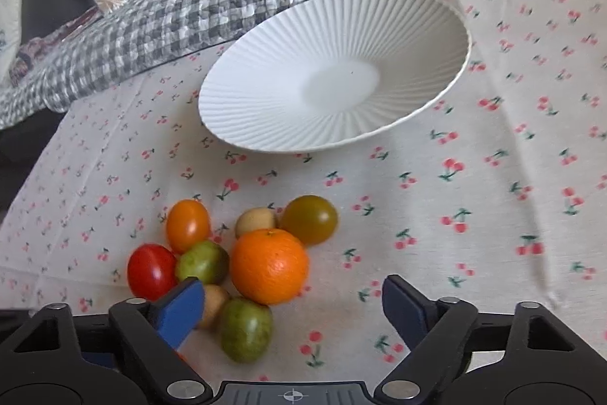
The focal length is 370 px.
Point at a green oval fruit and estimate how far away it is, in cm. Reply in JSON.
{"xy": [245, 328], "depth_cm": 17.0}
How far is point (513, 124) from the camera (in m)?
0.208
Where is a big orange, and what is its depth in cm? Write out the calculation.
Location: (268, 266)
Edges: (229, 267), (309, 267)
Span in pixels = 309 - 229 = 80 px
Real span ≈ 4.1 cm
Depth = focal length × real span / span in pixels = 370 × 4.1 / 80 = 19.0 cm
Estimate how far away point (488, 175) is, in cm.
19.5
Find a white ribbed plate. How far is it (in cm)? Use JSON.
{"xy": [273, 109], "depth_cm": 28.1}
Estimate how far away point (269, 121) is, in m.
0.263
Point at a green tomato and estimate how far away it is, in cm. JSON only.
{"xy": [202, 262], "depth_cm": 20.6}
